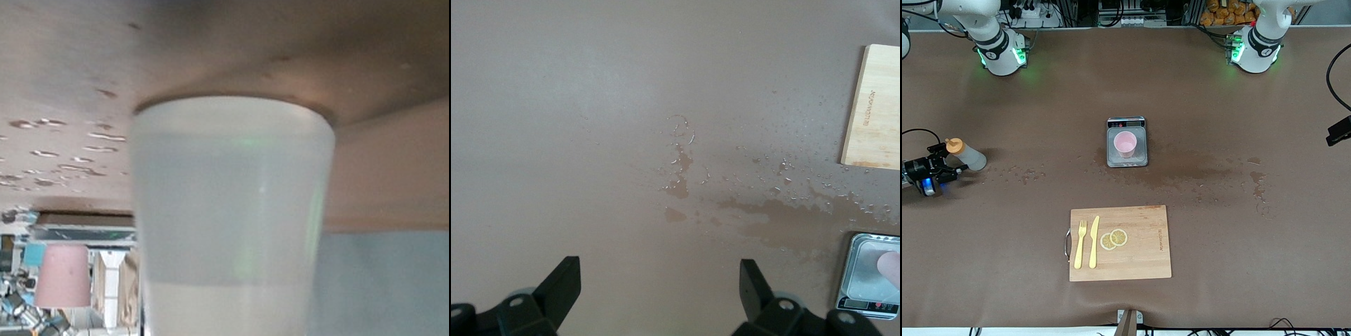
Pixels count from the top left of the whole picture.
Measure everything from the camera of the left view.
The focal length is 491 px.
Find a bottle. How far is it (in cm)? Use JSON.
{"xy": [230, 252], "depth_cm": 13.9}
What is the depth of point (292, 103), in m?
0.146
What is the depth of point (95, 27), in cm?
9.8
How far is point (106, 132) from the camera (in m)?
0.187
